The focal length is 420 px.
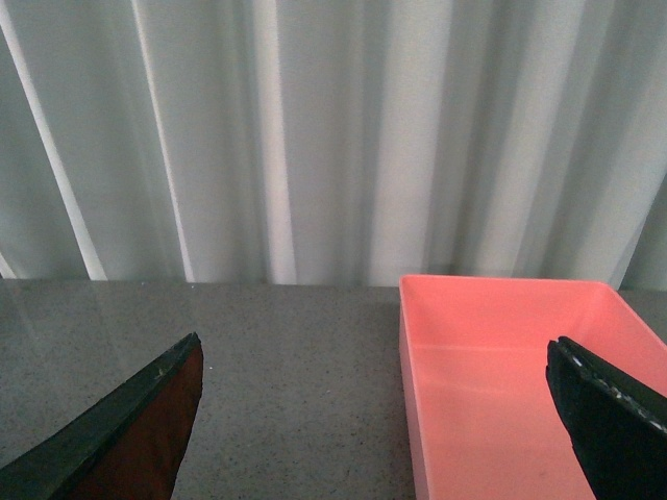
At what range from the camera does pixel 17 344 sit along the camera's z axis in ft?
1.801

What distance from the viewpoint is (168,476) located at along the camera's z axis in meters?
0.085

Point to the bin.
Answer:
[520,385]

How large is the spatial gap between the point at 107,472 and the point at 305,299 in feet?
1.910

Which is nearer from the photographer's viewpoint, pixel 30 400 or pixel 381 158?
pixel 30 400

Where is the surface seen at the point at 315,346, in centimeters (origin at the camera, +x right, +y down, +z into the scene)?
(-2.5, 12.1, 55.1)

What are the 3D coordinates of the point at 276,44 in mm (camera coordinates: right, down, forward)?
(-68, -250, 488)

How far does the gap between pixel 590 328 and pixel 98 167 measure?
704 mm

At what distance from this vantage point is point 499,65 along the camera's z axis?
54.4 cm

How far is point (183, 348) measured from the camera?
0.092 meters

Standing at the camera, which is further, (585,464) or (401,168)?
(401,168)

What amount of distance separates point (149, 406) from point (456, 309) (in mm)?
485

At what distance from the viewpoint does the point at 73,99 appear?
0.545m

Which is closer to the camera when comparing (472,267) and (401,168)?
(401,168)

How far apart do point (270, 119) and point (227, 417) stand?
14.48 inches

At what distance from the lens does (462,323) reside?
1.745 feet

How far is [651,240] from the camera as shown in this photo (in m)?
0.640

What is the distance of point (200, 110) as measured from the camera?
55.8cm
